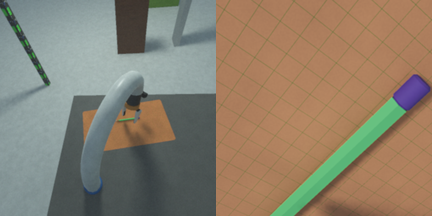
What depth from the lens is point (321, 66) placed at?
0.428 ft

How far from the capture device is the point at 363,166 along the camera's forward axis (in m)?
0.16

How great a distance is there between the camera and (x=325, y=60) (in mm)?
129

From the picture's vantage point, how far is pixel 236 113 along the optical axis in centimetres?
14.1

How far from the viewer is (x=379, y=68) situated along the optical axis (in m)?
0.13

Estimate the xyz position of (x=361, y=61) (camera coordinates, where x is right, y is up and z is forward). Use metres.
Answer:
(0.016, 0.020, 0.130)

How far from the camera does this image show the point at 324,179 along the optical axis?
15.0 centimetres

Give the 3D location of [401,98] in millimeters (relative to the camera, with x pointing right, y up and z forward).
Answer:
(33, 4, 129)

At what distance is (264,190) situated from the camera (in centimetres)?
16.6

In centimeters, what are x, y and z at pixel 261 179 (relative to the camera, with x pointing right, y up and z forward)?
(-3.3, -3.8, 16.2)

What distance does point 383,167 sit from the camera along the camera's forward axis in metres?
0.16

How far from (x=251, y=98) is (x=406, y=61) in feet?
0.23

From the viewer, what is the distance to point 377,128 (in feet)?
0.44
